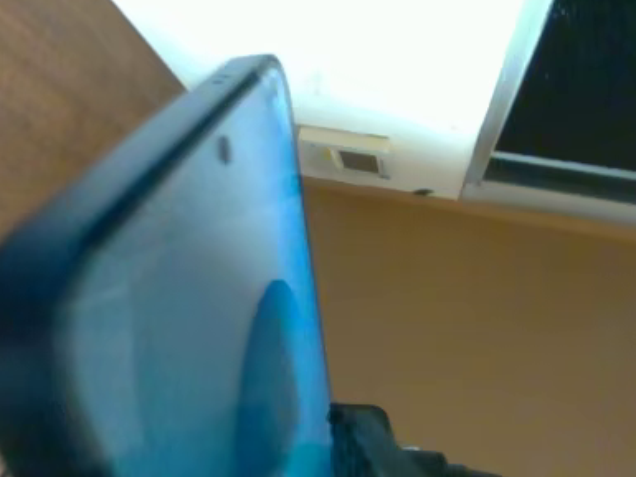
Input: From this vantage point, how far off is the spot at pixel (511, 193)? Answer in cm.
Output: 88.5 cm
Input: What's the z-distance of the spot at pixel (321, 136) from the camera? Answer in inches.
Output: 28.2 in
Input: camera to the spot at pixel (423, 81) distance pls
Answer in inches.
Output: 21.3 in
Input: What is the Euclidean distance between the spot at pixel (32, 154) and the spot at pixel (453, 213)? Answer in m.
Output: 0.645 m
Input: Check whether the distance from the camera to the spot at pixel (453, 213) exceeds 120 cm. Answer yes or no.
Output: no
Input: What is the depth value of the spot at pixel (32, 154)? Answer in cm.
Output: 44.6 cm
